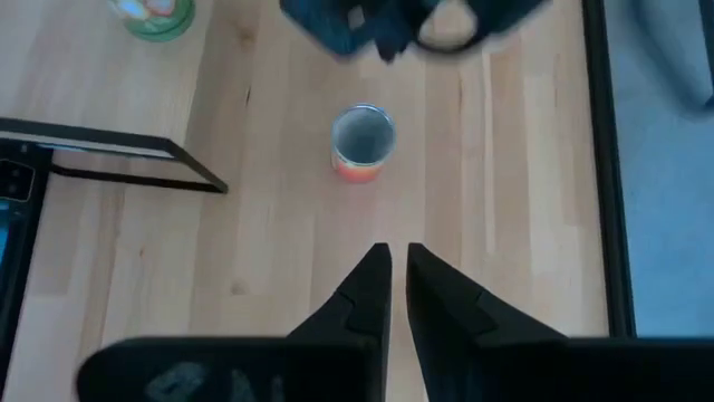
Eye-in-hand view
To stack the green can near column 157, row 20 on top of the small orange-sided metal can near column 363, row 127, which way across the picture must the green can near column 157, row 20 be moved, right or left?
right
To push the small orange-sided metal can near column 363, row 127 closer to the green can near column 157, row 20, which way in the camera image should the gripper shove it, right or left?
left
